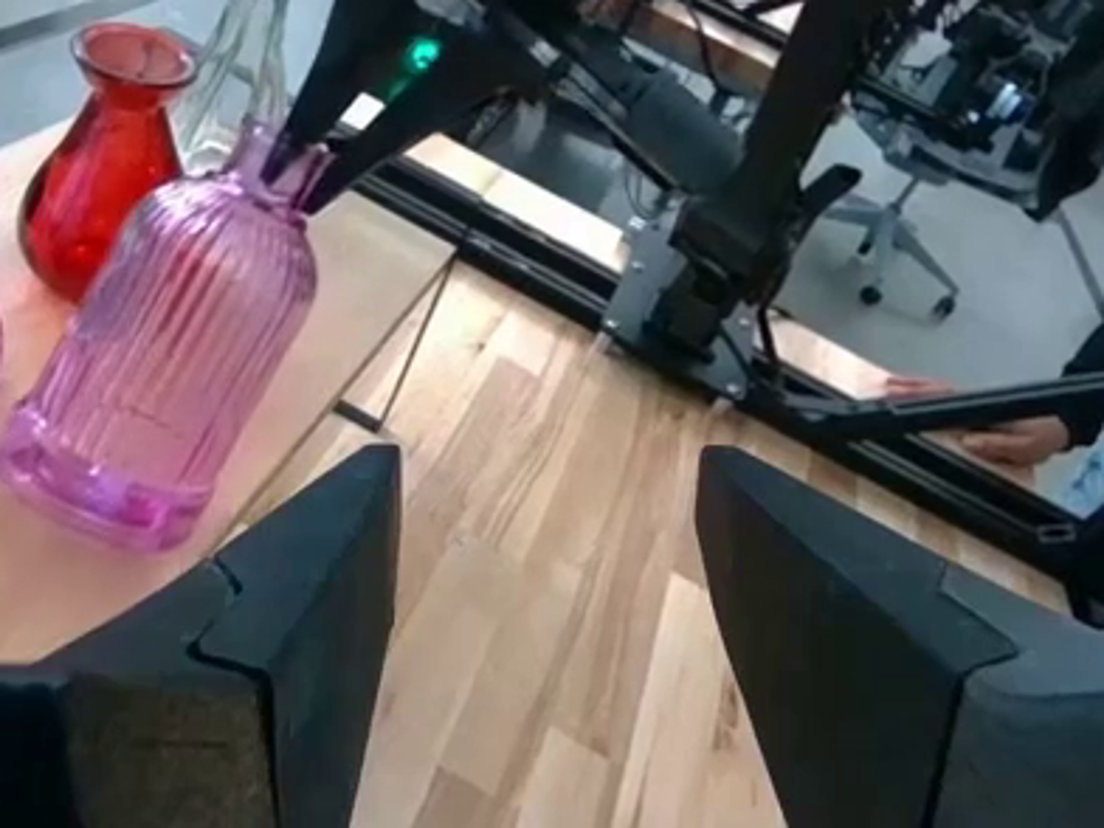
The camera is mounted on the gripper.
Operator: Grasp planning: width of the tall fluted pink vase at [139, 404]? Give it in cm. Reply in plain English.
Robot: For the tall fluted pink vase at [139, 404], the width is 5.9cm.
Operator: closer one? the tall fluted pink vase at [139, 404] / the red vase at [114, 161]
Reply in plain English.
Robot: Looking at the tall fluted pink vase at [139, 404] and the red vase at [114, 161], the camera sits closer to the tall fluted pink vase.
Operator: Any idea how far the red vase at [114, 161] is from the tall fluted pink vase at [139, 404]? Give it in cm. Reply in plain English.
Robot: The red vase at [114, 161] and the tall fluted pink vase at [139, 404] sit about 11.0cm from each other.
